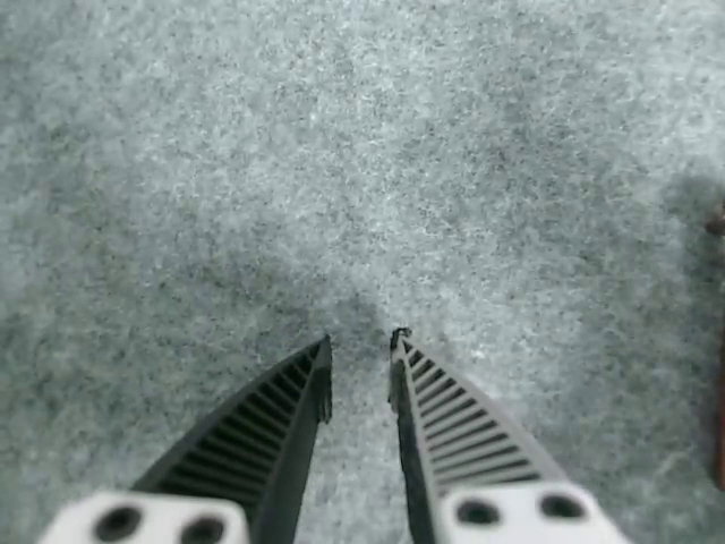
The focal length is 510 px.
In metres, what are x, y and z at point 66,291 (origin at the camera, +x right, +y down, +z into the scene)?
(-0.078, 0.005, 0.135)

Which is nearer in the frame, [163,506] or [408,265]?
[163,506]

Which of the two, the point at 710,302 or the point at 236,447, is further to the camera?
the point at 710,302

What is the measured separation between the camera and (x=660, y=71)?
0.141 meters

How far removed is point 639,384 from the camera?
13.2cm

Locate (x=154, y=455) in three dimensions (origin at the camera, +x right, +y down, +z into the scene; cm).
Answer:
(-5.3, 4.7, 13.0)

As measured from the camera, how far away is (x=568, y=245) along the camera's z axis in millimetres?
136

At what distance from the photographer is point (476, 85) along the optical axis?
0.141 metres

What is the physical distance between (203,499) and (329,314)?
6.1 centimetres

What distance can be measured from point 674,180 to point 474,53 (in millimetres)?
64

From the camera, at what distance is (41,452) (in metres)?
0.130

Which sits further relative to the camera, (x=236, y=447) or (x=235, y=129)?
(x=235, y=129)

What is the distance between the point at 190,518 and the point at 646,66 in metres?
0.154

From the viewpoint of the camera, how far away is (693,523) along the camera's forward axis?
128 millimetres

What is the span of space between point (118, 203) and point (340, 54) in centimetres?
7.3

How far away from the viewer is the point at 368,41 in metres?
0.143

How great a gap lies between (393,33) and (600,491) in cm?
13.3

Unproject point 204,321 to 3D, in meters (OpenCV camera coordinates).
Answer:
(-0.041, 0.013, 0.134)

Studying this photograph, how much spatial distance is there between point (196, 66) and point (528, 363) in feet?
0.395

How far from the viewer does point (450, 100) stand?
0.141 m

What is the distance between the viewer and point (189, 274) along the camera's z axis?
13.6 centimetres
